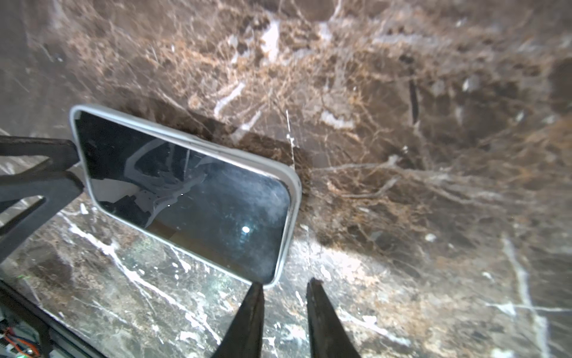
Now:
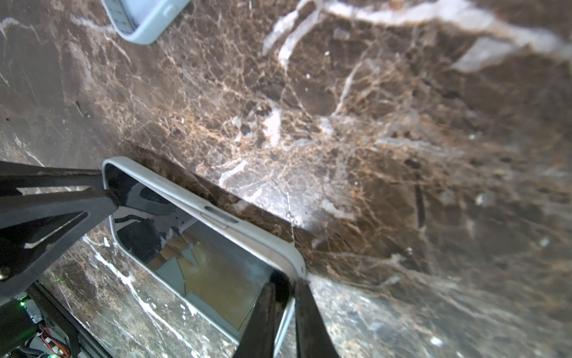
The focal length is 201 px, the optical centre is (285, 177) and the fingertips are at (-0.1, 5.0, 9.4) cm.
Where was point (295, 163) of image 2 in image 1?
[294, 78]
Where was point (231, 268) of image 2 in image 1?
[227, 195]
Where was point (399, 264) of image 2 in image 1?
[396, 165]
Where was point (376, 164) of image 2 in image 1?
[373, 65]
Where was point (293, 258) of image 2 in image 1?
[291, 173]
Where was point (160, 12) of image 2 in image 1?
out of view
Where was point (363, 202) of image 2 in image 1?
[362, 107]
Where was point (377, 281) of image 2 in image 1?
[376, 188]
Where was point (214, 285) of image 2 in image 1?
[211, 223]
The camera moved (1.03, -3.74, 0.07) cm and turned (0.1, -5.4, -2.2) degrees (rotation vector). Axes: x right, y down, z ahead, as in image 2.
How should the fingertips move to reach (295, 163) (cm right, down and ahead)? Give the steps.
In image 1: (294, 78)
Lens distortion: small
Corrected for the turn = (294, 78) rotated by (-0.1, 5.4, 2.2) degrees = (317, 78)
Disparity in y = 78 − 163 = -85 px
Pixels from centre = 78 − 177 = -99 px
Depth = (focal length × move down − pixels from centre × move ahead) ÷ disparity = (201 × (-3.74) − (-99) × 0.07) ÷ (-85) = (-751.74 − (-6.93)) ÷ (-85) = -744.81 ÷ (-85) = 8.8 cm
Right of the camera = (x − centre x) × depth ÷ focal length = (295 − 285) × 8.8 ÷ 201 = 0.4 cm
Down from the camera = (y − centre y) × depth ÷ focal length = (163 − 177) × 8.8 ÷ 201 = -0.6 cm
Offset = (right, down, depth) − fingertips = (0.4, -0.6, 8.8) − (-0.1, 5.0, 9.4) = (0.5, -5.6, -0.6) cm
Between the fingers? no
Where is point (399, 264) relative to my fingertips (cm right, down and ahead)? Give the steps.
In image 1: (396, 165)
Lens distortion: small
Corrected for the turn = (396, 165) rotated by (-0.1, 5.4, 2.2) degrees = (423, 170)
Disparity in y = 170 − 264 = -94 px
Pixels from centre = 170 − 177 = -7 px
Depth = (focal length × move down − pixels from centre × move ahead) ÷ disparity = (201 × (-3.74) − (-7) × 0.07) ÷ (-94) = (-751.74 − (-0.49)) ÷ (-94) = -751.25 ÷ (-94) = 8.0 cm
Right of the camera ≈ 4.5 cm
Down from the camera ≈ 3.3 cm
Offset = (right, down, depth) − fingertips = (4.5, 3.3, 8.0) − (-0.1, 5.0, 9.4) = (4.6, -1.7, -1.4) cm
Between the fingers? no
